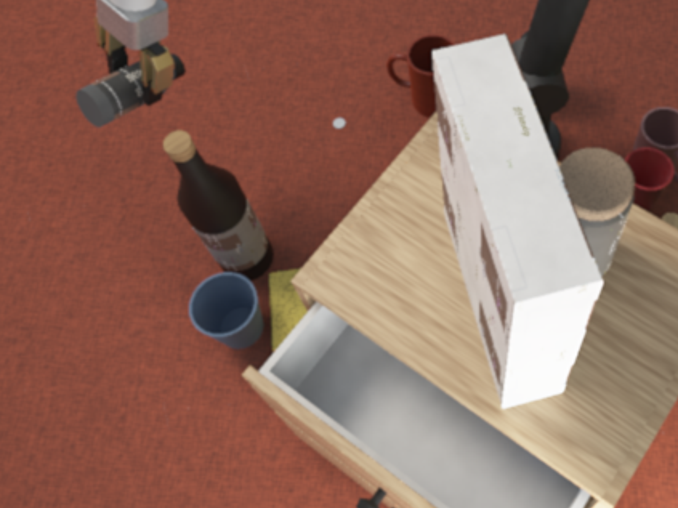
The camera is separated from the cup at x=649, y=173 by 1.065 m.
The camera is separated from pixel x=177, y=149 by 0.878 m.
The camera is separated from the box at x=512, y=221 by 0.504 m.
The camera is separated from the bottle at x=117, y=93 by 0.939 m.
